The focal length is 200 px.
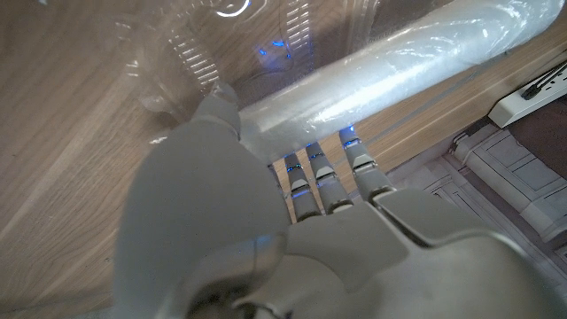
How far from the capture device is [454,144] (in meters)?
0.54

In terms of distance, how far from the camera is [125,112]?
0.16 m

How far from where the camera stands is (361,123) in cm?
30.9

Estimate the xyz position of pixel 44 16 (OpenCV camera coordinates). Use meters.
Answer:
(-0.124, -0.072, 0.104)

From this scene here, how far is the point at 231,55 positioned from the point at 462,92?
1.396ft

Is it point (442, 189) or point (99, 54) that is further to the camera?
point (442, 189)

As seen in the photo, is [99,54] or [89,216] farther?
[89,216]

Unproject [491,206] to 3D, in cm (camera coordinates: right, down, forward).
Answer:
(51.0, 9.2, 47.6)

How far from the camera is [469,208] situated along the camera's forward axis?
495mm

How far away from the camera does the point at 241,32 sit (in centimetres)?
14.5

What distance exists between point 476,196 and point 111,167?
0.73m

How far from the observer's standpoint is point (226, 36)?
0.14 metres

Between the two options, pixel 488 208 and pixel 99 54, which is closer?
pixel 99 54

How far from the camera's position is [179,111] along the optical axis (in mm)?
177

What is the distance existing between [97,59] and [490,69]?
51.2 cm

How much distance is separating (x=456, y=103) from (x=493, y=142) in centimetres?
23.6

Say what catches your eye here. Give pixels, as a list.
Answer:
- plastic wrap [389, 66]

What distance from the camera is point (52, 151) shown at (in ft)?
0.54
